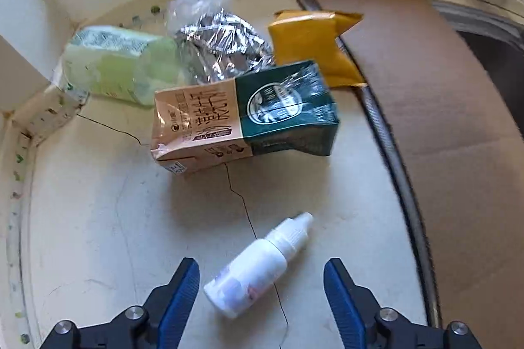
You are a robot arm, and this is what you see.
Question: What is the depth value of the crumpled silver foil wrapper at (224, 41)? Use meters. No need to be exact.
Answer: around 0.15 m

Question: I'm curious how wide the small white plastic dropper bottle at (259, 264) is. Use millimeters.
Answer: around 24 mm

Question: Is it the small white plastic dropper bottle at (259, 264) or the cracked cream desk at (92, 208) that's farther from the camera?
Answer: the cracked cream desk

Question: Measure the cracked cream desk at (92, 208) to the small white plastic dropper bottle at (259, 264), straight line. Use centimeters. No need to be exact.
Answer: around 14 cm

